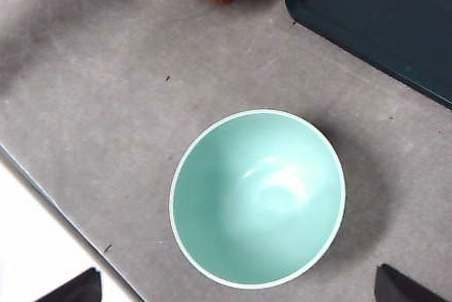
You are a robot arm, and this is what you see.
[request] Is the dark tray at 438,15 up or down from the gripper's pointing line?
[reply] up
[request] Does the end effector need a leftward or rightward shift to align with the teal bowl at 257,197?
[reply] right
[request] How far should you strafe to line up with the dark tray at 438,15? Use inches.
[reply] right by 5.9 in
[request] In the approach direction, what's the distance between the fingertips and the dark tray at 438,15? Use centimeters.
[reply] 26.7 cm
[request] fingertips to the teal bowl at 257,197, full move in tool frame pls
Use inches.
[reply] right by 0.6 in, then down by 3.1 in, then forward by 8.7 in
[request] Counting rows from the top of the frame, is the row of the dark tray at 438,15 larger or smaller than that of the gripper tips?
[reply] smaller
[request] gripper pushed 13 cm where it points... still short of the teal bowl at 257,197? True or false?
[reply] true
